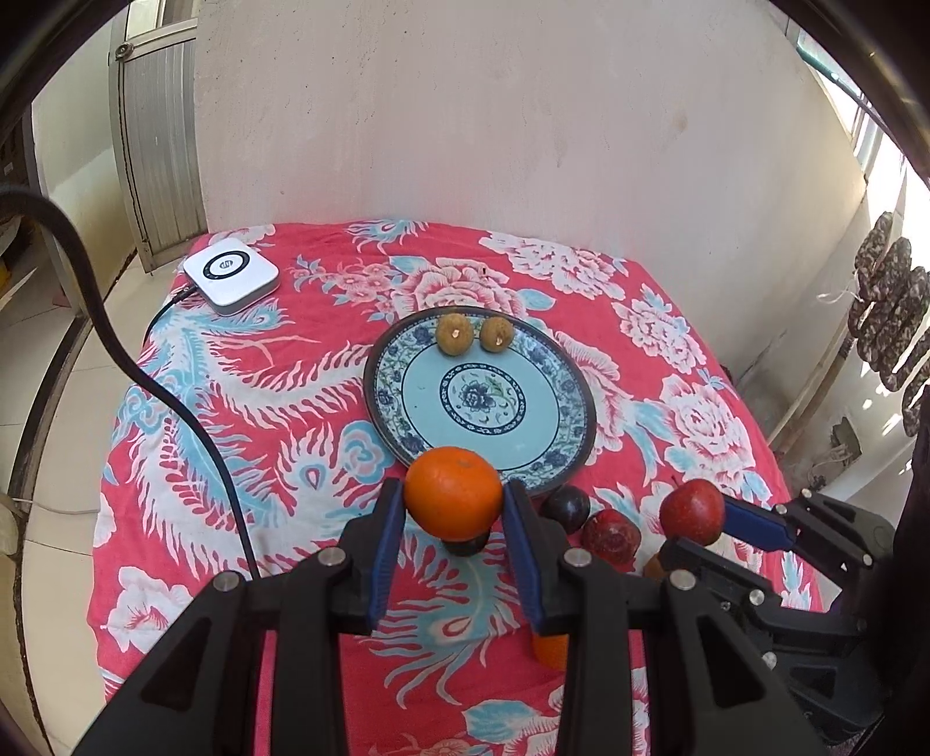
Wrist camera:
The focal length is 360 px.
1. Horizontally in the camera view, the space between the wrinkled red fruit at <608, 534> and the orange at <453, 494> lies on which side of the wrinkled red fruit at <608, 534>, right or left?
left
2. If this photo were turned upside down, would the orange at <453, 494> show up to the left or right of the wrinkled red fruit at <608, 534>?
right
